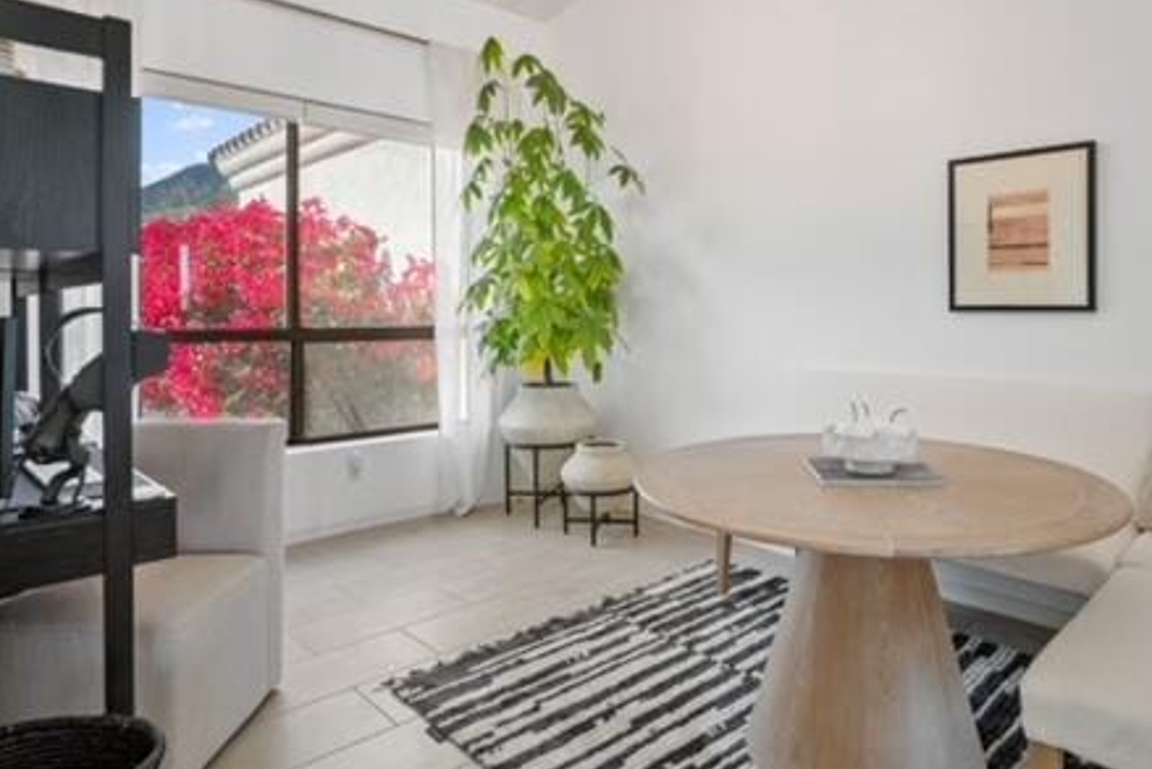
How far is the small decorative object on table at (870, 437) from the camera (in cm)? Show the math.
Edge pixels: (821, 438), (918, 438)
Actual span ≈ 24.1 cm
Span in pixels = 918 - 821 = 97 px
Focal length ≈ 750 px
Depth = focal length · actual span / span in pixels = 750 · 24.1 / 97 = 186.3 cm
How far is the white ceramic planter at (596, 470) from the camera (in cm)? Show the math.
Edge pixels: (561, 466), (633, 466)
Actual span ≈ 35.0 cm
Span in pixels = 633 - 561 = 72 px
Depth = focal length · actual span / span in pixels = 750 · 35.0 / 72 = 364.6 cm
